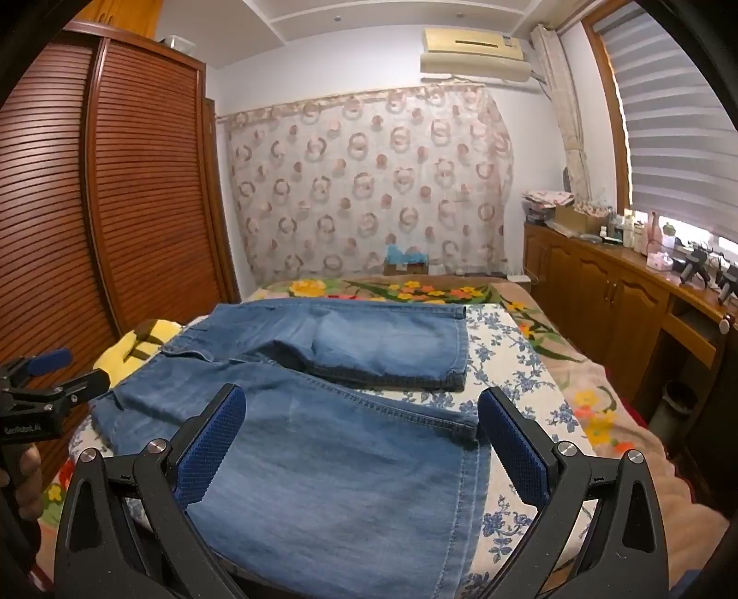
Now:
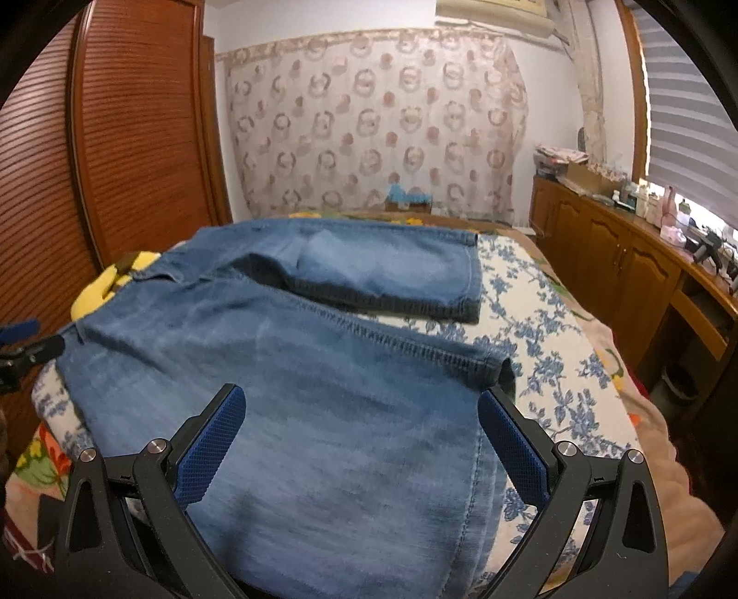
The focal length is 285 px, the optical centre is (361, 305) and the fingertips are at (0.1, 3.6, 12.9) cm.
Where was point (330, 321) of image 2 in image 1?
[344, 399]
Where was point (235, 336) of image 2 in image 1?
[270, 412]
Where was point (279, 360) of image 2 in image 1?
[308, 431]
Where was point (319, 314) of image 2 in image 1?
[336, 393]
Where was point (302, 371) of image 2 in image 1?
[325, 438]
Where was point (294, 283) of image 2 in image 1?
[313, 367]
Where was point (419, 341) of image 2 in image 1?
[414, 411]
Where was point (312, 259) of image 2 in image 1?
[324, 343]
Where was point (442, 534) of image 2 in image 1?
[436, 547]
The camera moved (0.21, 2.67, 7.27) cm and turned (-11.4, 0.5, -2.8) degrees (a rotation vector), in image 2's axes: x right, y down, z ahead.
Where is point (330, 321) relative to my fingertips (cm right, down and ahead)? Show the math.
In image 1: (344, 399)
Lens distortion: too large to triangulate
Depth by eye ~ 24.8 cm
Right of the camera = (x - centre x) * depth / focal length = (330 - 361) * 24.8 / 285 = -2.7 cm
Down from the camera = (y - centre y) * depth / focal length = (321 - 305) * 24.8 / 285 = 1.4 cm
From the fingertips = (right, down, depth) - fingertips = (-2.7, 1.4, 24.8) - (0.1, 3.6, 12.9) = (-2.8, -2.2, 11.9) cm
Is that point where the fingertips would close? no
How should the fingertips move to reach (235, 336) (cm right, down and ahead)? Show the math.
In image 1: (270, 412)
Lens distortion: small
With the camera's turn undone = (270, 412) rotated by (11.4, -0.5, 2.8) degrees = (268, 347)
Shift in x = 268 - 235 = 33 px
Pixels from centre = 268 - 361 = -93 px
Depth = (focal length * move right - pixels from centre * move ahead) / shift = (285 * 0.21 - (-93) * 7.27) / 33 = (59.85 - (-676.11)) / 33 = 735.96 / 33 = 22.3 cm
Right of the camera ~ -10.6 cm
Down from the camera ~ 2.6 cm
From the fingertips = (right, down, depth) - fingertips = (-10.6, 2.6, 22.3) - (0.1, 3.6, 12.9) = (-10.7, -1.0, 9.4) cm
Is that point where the fingertips would close? no
